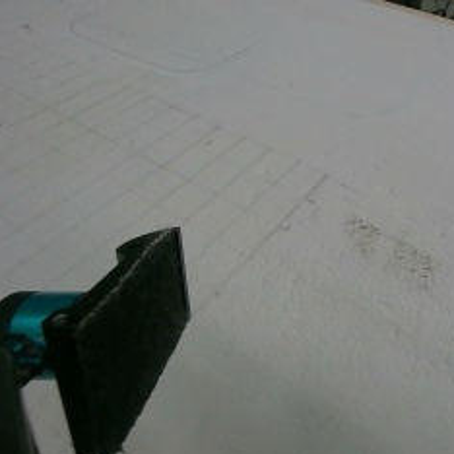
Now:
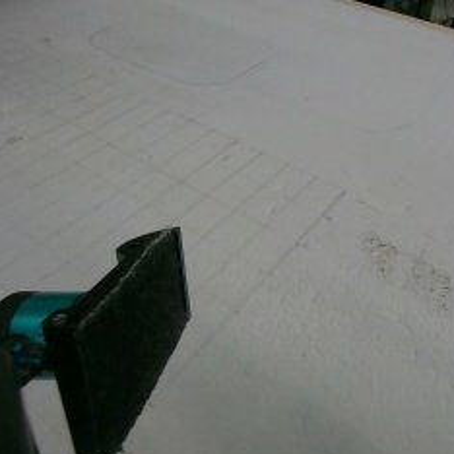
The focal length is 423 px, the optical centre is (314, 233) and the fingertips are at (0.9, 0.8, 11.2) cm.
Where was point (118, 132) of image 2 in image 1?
[99, 118]
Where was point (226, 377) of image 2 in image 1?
[205, 357]
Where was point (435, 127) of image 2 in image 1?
[419, 111]
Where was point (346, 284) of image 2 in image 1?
[327, 265]
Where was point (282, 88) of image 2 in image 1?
[266, 74]
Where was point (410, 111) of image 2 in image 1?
[394, 96]
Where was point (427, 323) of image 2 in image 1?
[408, 302]
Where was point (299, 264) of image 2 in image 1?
[281, 246]
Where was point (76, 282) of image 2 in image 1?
[55, 267]
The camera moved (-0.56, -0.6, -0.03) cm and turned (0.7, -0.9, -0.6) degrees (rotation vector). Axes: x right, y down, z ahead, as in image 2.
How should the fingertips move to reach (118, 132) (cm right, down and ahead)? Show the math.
Match in image 1: (99, 118)
Lens distortion: small
With the camera's turn undone = (99, 118) rotated by (-0.7, 0.9, 0.6) degrees = (109, 122)
Shift in y = 122 − 132 = -10 px
Pixels from centre = 122 − 233 = -111 px
Depth = (focal length × move down − pixels from centre × move ahead) / shift = (423 × (-0.6) − (-111) × (-0.03)) / (-10) = (-253.8 − 3.33) / (-10) = -257.13 / (-10) = 25.7 cm
Right of the camera = (x − centre x) × depth / focal length = (118 − 314) × 25.7 / 423 = -11.9 cm
Down from the camera = (y − centre y) × depth / focal length = (132 − 233) × 25.7 / 423 = -6.1 cm
From the fingertips = (right, down, depth) − fingertips = (-11.9, -6.1, 25.7) − (0.9, 0.8, 11.2) = (-12.8, -6.9, 14.5) cm
Would the fingertips close on that exact spot? no
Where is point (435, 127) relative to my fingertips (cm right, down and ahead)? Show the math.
Match in image 1: (419, 111)
Lens distortion: small, but the shift is too small to rely on once the turn is undone
Depth ≈ 28.9 cm
Right of the camera = (x − centre x) × depth / focal length = (435 − 314) × 28.9 / 423 = 8.3 cm
Down from the camera = (y − centre y) × depth / focal length = (127 − 233) × 28.9 / 423 = -7.2 cm
From the fingertips = (right, down, depth) − fingertips = (8.3, -7.2, 28.9) − (0.9, 0.8, 11.2) = (7.4, -8.0, 17.7) cm
Would the fingertips close on that exact spot? no
